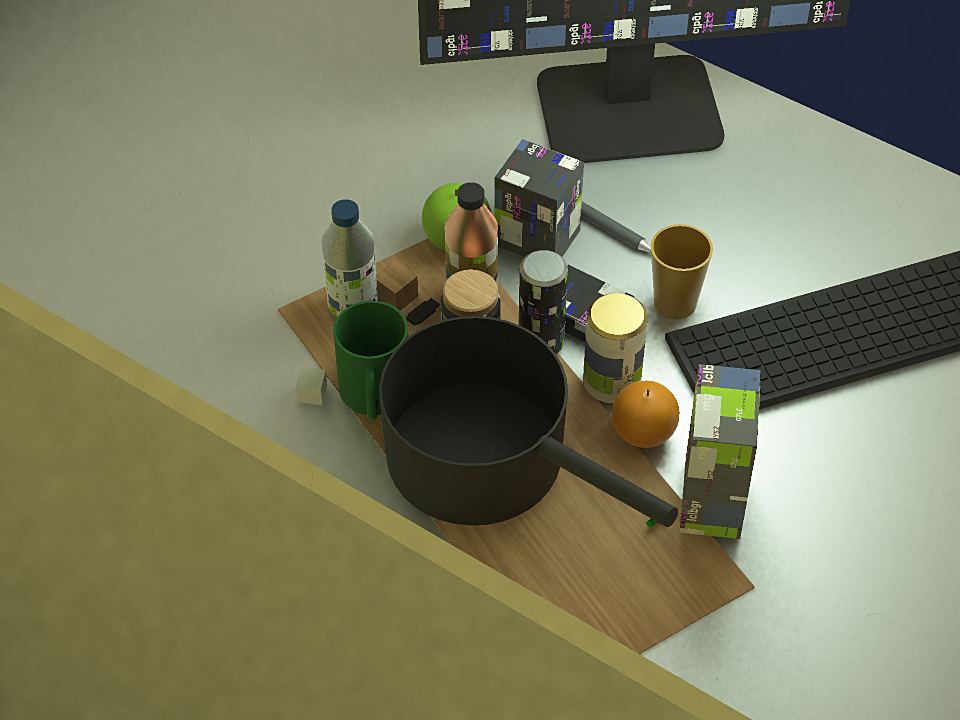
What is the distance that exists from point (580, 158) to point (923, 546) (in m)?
0.664

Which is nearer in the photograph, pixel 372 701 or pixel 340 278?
pixel 372 701

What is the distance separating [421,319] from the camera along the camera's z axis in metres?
2.282

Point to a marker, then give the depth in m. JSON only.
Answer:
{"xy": [614, 228], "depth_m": 2.361}

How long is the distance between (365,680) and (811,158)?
1064mm

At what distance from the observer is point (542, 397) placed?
2.187 metres

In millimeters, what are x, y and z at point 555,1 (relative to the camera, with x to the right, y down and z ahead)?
(90, -426, 2340)

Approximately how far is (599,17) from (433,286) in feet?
1.261

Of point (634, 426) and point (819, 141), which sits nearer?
point (634, 426)

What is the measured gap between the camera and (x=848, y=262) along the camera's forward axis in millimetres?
2346

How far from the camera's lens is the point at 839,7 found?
2.407 meters

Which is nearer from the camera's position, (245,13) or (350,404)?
(350,404)

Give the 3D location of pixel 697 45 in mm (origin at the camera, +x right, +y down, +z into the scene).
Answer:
(413, -597, 3734)

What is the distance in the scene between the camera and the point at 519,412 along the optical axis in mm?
2201

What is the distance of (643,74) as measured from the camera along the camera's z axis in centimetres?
246.7

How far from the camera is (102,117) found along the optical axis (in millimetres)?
2502

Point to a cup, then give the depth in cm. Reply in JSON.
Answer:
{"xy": [679, 269], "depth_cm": 221.0}

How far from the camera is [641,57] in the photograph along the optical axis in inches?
96.19

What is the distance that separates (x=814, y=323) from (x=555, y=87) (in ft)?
1.611
